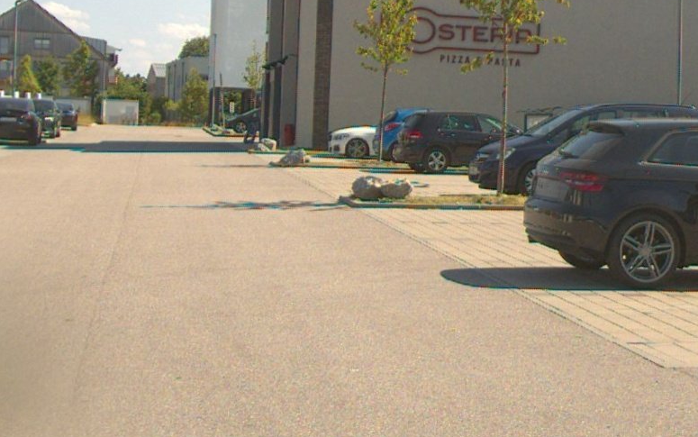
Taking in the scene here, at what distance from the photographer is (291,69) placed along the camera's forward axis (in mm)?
51984

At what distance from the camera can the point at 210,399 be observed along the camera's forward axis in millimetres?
7777

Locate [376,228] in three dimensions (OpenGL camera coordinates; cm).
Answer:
(36, -12, -1839)

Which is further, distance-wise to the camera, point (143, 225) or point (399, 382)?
point (143, 225)

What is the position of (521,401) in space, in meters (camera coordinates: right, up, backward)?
(0.89, -0.90, -7.49)

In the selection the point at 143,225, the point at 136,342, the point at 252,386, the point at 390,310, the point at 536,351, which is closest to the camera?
the point at 252,386

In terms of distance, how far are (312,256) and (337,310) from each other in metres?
4.16

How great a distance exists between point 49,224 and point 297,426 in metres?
12.8

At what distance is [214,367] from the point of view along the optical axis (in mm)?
8725

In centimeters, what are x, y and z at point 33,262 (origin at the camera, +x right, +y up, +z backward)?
(-304, -39, -1465)

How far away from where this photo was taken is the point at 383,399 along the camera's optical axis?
768cm

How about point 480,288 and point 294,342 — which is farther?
point 480,288

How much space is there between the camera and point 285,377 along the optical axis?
8402 millimetres

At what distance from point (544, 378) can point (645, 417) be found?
1.11 metres

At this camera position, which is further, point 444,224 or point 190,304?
point 444,224

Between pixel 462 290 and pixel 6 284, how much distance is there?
12.9 feet

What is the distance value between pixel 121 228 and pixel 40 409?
36.6 feet

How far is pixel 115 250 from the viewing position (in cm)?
1583

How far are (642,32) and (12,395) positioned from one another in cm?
4426

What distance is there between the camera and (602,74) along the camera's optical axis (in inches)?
1965

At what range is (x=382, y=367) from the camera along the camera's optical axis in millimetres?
8620

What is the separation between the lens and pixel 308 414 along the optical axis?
732 cm

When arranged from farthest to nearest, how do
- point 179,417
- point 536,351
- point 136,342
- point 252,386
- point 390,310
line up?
1. point 390,310
2. point 136,342
3. point 536,351
4. point 252,386
5. point 179,417
